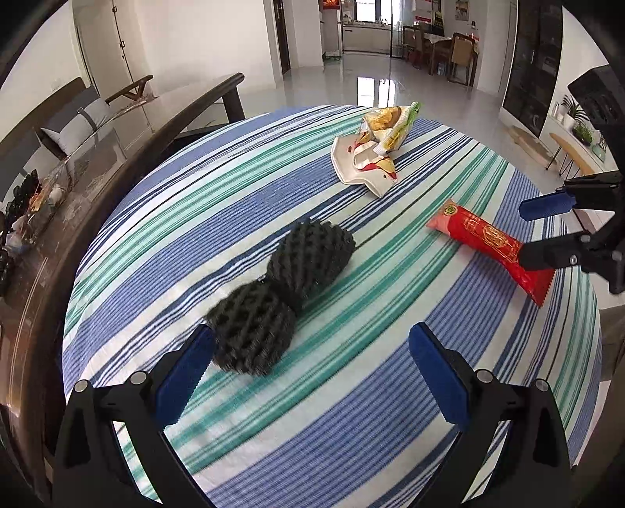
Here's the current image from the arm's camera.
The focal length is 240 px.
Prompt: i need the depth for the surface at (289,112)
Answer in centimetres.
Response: Approximately 37.5 centimetres.

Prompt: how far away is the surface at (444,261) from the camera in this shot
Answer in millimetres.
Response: Somewhere near 176 millimetres.

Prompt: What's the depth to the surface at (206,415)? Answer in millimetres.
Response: 121 millimetres or so.

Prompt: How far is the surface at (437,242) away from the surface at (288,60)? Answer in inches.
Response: Approximately 144.7 inches.

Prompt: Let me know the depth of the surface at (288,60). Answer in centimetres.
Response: About 248.4 centimetres.

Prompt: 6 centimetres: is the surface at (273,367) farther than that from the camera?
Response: Yes

